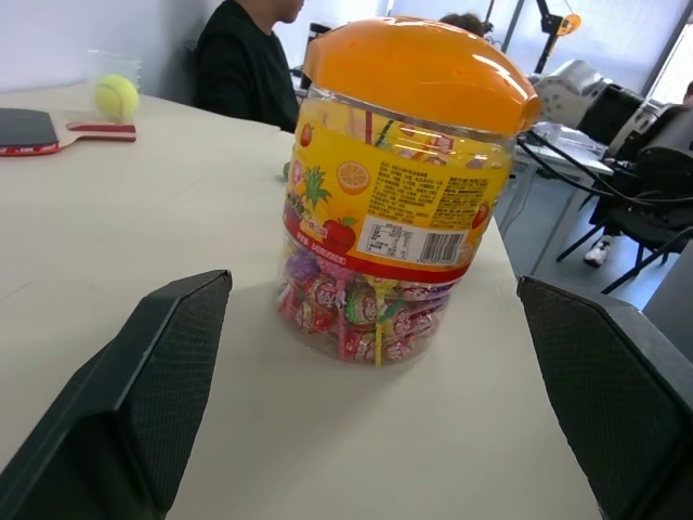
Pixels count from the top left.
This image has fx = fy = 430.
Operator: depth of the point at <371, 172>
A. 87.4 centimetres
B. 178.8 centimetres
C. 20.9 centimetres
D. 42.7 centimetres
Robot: C
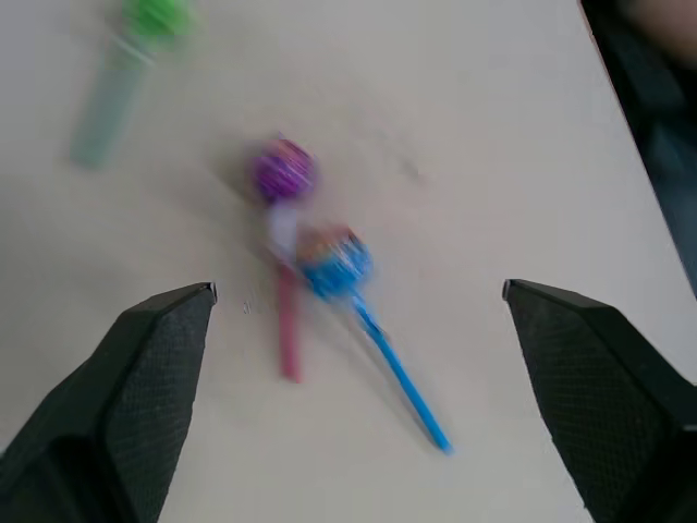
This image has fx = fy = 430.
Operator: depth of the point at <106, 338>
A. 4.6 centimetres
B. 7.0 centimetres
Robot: B
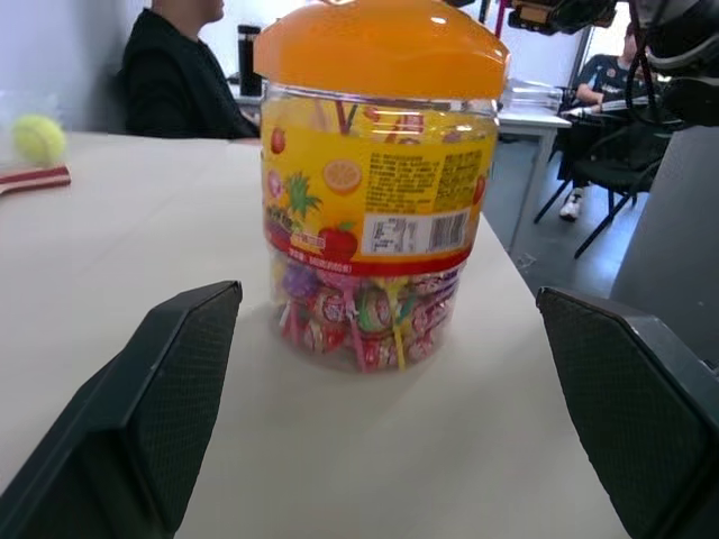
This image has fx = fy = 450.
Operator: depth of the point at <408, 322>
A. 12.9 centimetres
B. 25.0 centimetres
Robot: B
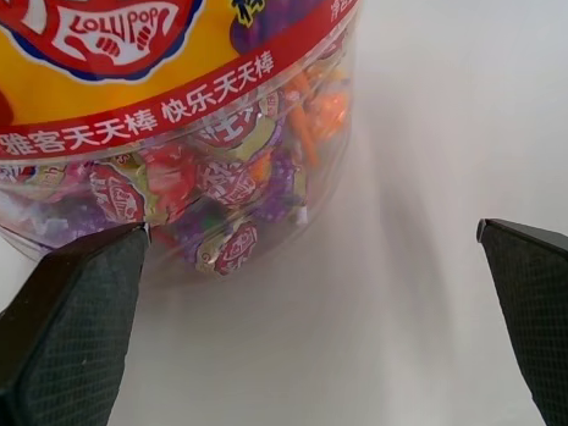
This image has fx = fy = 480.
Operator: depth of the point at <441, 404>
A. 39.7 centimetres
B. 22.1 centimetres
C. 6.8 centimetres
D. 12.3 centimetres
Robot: D
